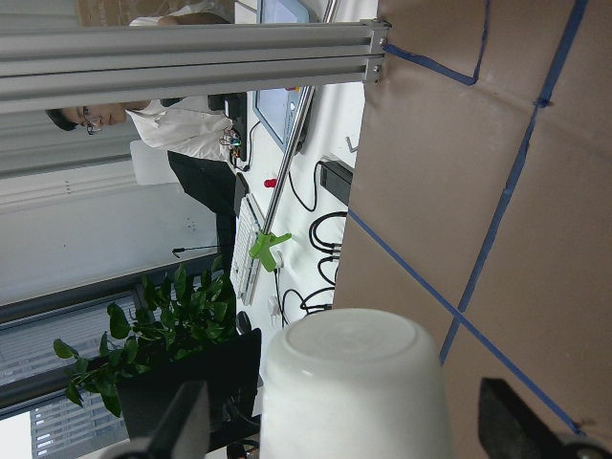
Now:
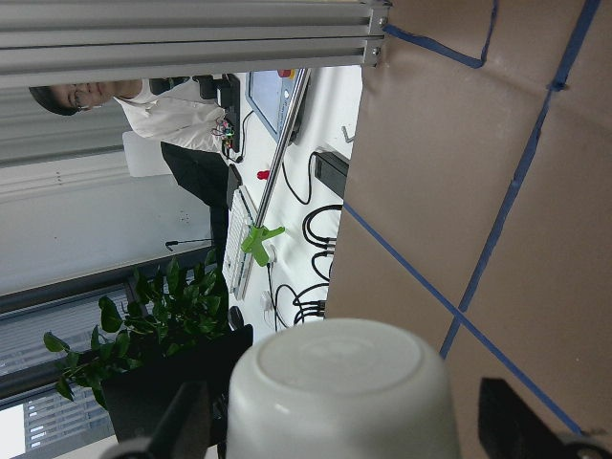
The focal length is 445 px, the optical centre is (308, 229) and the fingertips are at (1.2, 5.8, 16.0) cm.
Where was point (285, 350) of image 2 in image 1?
[307, 332]
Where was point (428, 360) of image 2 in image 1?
[421, 337]
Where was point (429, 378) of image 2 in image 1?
[422, 350]
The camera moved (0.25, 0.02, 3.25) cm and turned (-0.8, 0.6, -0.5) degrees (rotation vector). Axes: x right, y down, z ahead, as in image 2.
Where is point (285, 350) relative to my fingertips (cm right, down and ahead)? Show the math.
Match in image 1: (307, 332)
Lens distortion: small
Corrected for the turn = (307, 332) rotated by (0.8, -0.6, 0.5) degrees = (301, 325)
Parallax in y = 325 - 350 = -25 px
Pixels from centre = 325 - 229 = 96 px
Depth = (focal length × move down - pixels from centre × move ahead) / parallax = (445 × 0.02 - 96 × 3.25) / (-25) = (8.9 - 312) / (-25) = -303.1 / (-25) = 12.1 cm
Right of the camera = (x - centre x) × depth / focal length = (285 - 308) × 12.1 / 445 = -0.6 cm
Down from the camera = (y - centre y) × depth / focal length = (350 - 229) × 12.1 / 445 = 3.3 cm
From the fingertips = (right, down, depth) - fingertips = (-0.6, 3.3, 12.1) - (1.2, 5.8, 16.0) = (-1.8, -2.5, -3.9) cm
Between the fingers? no
